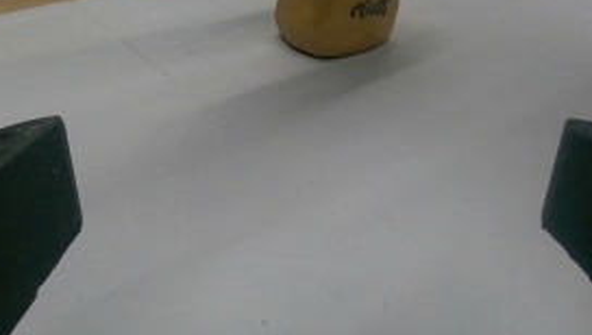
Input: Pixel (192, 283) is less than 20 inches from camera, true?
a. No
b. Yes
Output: b.
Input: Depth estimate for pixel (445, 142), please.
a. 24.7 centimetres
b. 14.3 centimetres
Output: a.
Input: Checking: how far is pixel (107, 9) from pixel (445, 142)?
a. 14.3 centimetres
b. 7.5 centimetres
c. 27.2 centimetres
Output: c.
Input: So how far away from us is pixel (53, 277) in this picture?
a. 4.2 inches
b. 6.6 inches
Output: b.
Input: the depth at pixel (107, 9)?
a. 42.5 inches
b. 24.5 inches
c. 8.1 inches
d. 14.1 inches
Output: d.
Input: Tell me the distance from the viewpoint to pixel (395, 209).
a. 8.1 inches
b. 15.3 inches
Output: a.
